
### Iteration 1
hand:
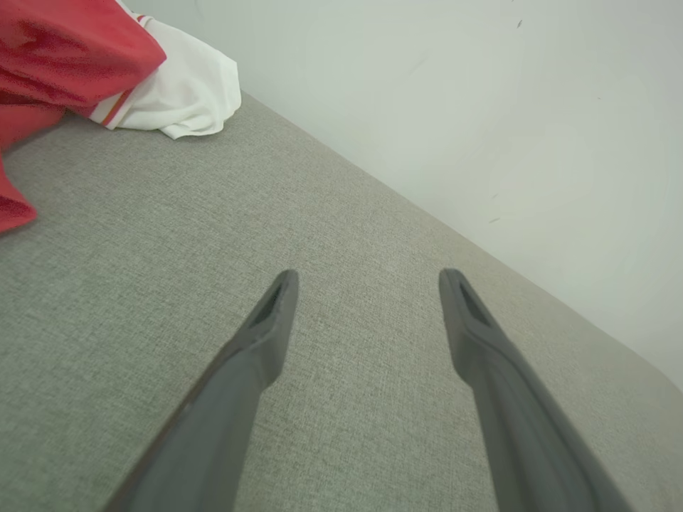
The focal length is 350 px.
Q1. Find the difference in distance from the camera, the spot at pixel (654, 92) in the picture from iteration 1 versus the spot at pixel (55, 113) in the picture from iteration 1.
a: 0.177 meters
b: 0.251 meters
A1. b


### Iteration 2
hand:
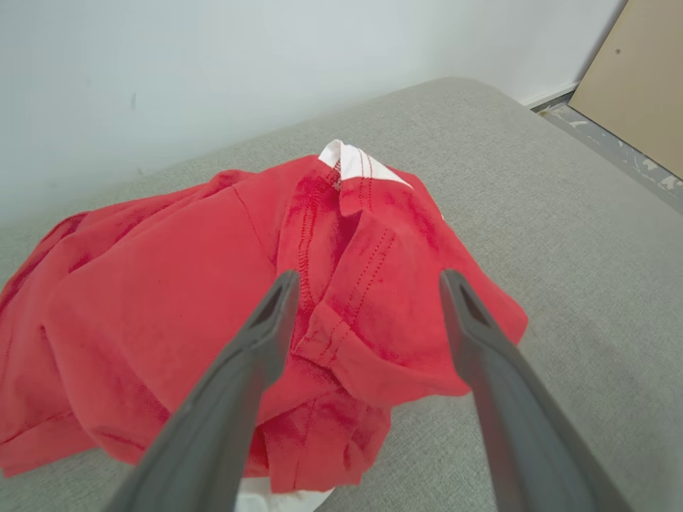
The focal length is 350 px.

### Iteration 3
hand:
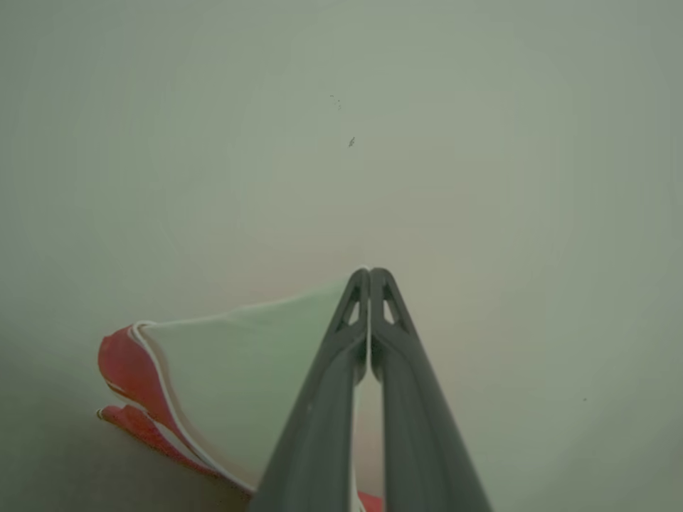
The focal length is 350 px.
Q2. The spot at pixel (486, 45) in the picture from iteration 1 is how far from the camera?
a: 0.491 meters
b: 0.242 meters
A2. a


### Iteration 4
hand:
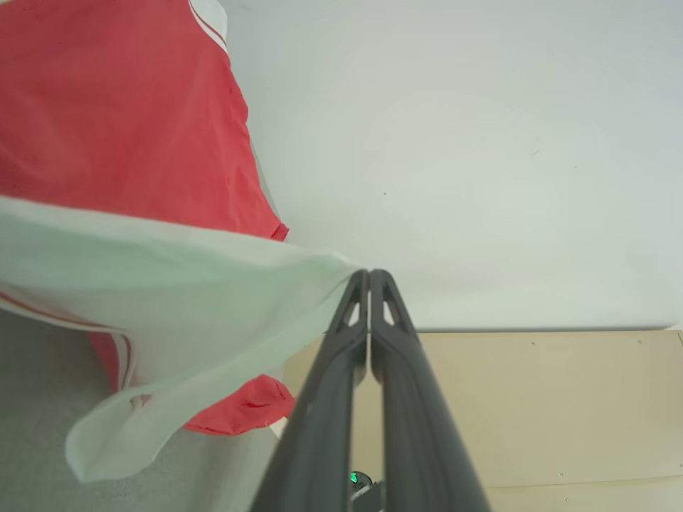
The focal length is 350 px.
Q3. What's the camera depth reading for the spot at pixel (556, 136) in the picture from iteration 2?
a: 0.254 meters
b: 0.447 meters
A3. b

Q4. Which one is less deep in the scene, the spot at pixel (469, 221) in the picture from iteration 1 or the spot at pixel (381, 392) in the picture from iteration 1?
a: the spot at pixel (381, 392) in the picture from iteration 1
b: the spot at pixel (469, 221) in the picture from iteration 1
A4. a

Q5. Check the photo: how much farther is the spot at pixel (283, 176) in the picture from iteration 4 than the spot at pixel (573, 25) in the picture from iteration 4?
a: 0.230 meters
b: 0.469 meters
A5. a

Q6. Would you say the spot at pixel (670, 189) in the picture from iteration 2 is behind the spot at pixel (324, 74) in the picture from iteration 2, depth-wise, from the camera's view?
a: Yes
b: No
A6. a

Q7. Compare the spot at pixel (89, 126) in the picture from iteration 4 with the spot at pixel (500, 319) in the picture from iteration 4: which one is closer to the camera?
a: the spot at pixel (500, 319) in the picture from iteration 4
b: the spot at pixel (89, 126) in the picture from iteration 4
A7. b

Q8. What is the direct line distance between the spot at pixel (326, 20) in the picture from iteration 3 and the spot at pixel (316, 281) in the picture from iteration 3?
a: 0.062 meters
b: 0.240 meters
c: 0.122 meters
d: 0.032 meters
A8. b

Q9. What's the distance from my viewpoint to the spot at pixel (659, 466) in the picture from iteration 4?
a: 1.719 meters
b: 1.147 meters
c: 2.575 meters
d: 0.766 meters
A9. d

